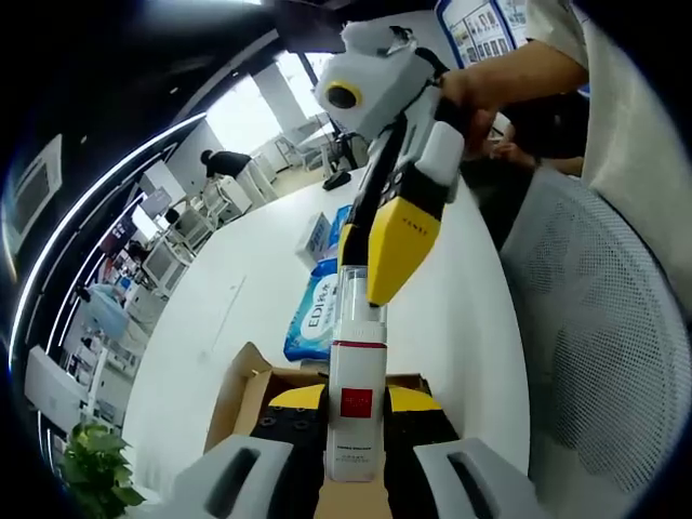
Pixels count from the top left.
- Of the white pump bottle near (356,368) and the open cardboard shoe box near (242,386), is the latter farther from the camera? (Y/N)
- Y
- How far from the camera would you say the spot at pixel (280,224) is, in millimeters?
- 680 mm
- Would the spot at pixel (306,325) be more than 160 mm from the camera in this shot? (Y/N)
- Y
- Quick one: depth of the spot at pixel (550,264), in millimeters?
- 193 mm
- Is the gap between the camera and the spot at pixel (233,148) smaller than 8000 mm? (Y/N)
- Y
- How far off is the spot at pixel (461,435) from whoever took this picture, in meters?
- 0.179 m
